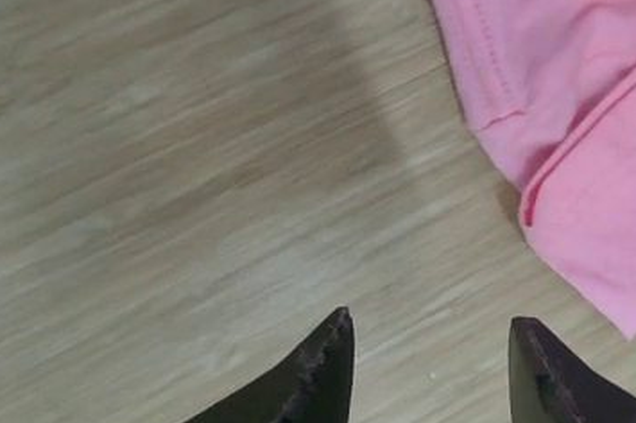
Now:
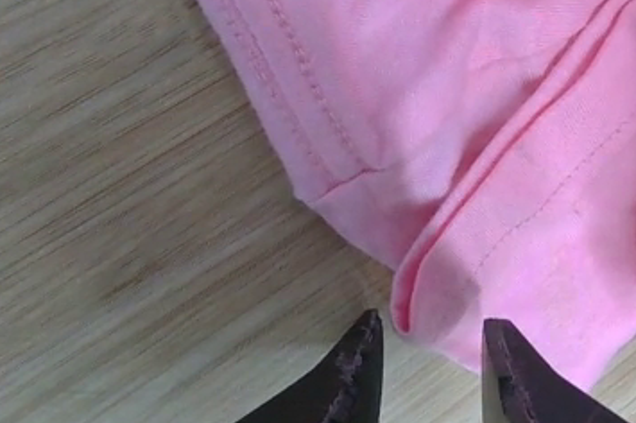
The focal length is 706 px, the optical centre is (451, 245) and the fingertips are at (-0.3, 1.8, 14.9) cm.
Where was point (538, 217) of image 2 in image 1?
[624, 166]
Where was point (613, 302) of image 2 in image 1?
out of view
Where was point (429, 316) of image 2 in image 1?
[541, 233]
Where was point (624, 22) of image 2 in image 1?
out of view
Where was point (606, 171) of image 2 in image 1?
out of view
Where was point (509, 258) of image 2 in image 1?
[600, 196]
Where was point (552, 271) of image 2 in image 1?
[630, 211]
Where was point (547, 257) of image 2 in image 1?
[628, 198]
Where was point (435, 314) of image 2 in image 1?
[546, 232]
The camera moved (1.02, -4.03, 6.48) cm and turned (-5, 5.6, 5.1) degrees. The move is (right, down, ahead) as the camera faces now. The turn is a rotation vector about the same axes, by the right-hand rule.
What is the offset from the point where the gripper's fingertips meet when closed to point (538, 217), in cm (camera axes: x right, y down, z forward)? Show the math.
Same point in image 1: (624, 166)
Lens distortion: small
Corrected for the turn = (624, 166) rotated by (5, -5.6, -5.1) degrees = (544, 93)
Shift in y = 93 - 217 = -124 px
Pixels from centre = 93 - 245 = -152 px
Depth = (focal length * move down - pixels from centre * move ahead) / shift = (706 * (-4.03) - (-152) * 6.48) / (-124) = (-2845.18 - (-984.96)) / (-124) = -1860.22 / (-124) = 15.0 cm
Right of the camera = (x - centre x) * depth / focal length = (538 - 451) * 15.0 / 706 = 1.8 cm
Down from the camera = (y - centre y) * depth / focal length = (217 - 245) * 15.0 / 706 = -0.6 cm
From the fingertips = (right, down, depth) - fingertips = (1.8, -0.6, 15.0) - (-0.3, 1.8, 14.9) = (2.1, -2.4, 0.1) cm
Between the fingers? no
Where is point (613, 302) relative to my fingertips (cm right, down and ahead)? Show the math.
Same point in image 1: out of view, so can't triangulate
Depth by eye ~ 17.3 cm
Right of the camera = (x - centre x) * depth / focal length = (613 - 451) * 17.3 / 706 = 4.0 cm
Down from the camera = (y - centre y) * depth / focal length = (302 - 245) * 17.3 / 706 = 1.4 cm
From the fingertips = (right, down, depth) - fingertips = (4.0, 1.4, 17.3) - (-0.3, 1.8, 14.9) = (4.3, -0.4, 2.4) cm
Between the fingers? no
